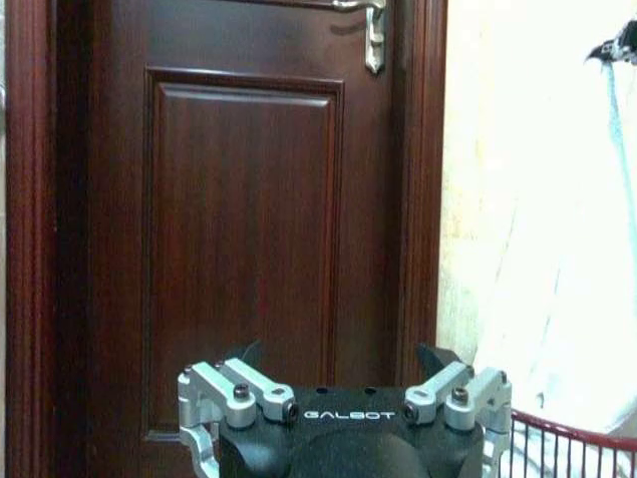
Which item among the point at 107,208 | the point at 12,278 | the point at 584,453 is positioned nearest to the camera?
the point at 584,453

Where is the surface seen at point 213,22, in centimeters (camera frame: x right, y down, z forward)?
(-24.1, -37.3, 74.6)

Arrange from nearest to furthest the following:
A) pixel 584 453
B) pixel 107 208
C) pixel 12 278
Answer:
pixel 584 453 → pixel 12 278 → pixel 107 208

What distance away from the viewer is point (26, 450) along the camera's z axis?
0.631 meters

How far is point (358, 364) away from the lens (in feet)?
2.561

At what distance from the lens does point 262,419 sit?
0.133 metres

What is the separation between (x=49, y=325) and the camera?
0.640m

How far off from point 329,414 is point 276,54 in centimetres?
73.8

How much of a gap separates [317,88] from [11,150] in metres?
0.613

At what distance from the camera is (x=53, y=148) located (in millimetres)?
637

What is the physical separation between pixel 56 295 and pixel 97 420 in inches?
9.84

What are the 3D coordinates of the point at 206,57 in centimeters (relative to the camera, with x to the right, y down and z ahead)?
(-25.7, -31.3, 74.7)

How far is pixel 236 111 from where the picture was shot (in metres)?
0.754

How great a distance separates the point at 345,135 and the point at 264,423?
68.5 cm

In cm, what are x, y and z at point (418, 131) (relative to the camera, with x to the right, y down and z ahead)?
(20.6, -16.4, 65.9)

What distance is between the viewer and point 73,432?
2.300ft

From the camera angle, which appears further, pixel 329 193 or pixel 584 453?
pixel 329 193

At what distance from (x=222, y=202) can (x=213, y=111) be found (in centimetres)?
15.9

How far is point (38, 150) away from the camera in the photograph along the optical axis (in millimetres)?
625

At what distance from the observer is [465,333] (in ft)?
2.234

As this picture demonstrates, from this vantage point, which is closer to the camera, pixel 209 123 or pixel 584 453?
pixel 584 453

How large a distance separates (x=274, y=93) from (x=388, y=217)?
34.4 cm
